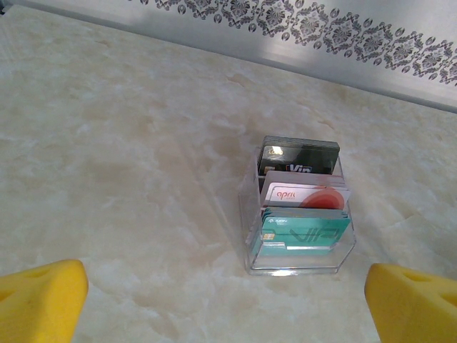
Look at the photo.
Query: Depth of the card holder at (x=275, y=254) from the viewer (metres)?
Result: Roughly 0.292m.
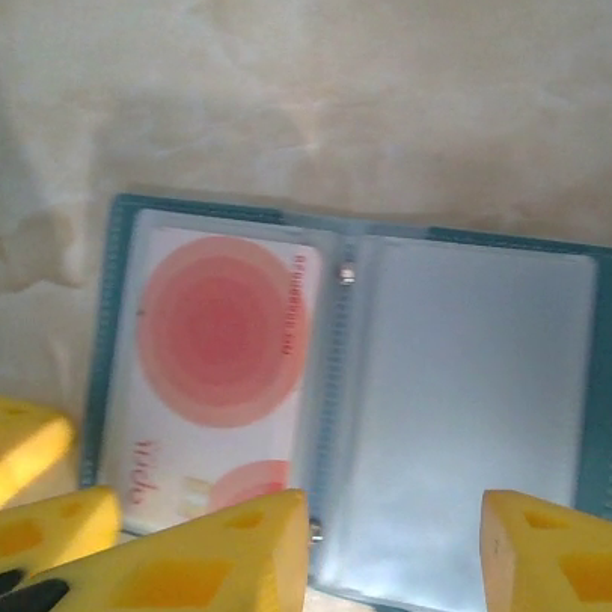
Query: Depth of the card holder at (x=474, y=358) from the viewer (metres)?
Result: Roughly 0.149m.
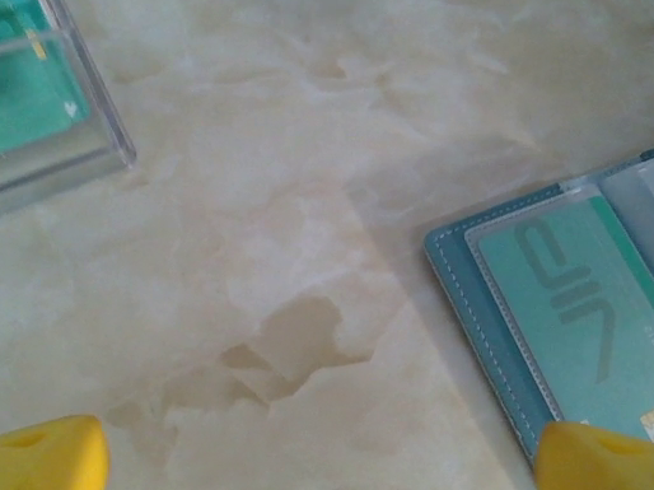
Query: Depth of the teal credit card at (x=615, y=363) from the viewer (metres)?
Result: Roughly 0.157m.
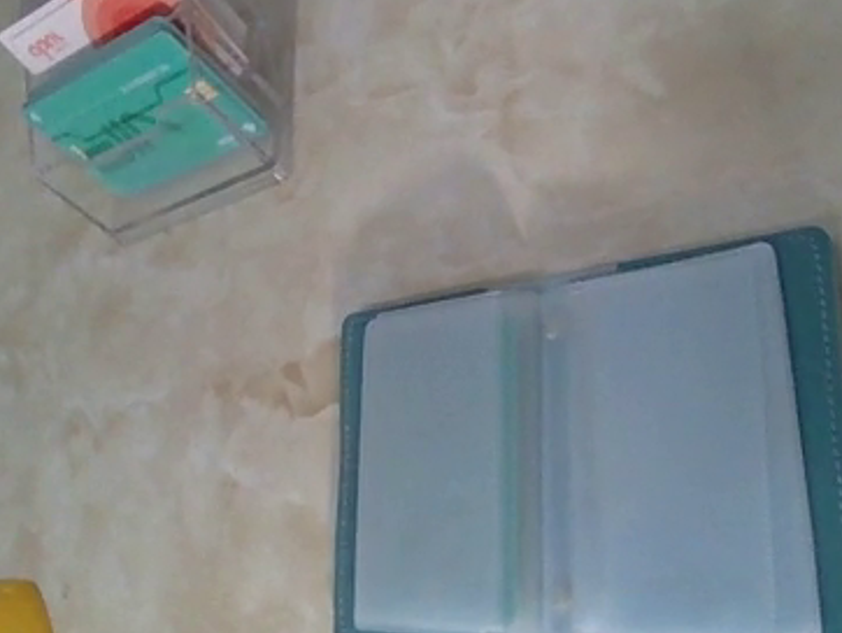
Query: Depth of the teal credit card from the viewer (metres)?
Result: Roughly 0.352m.
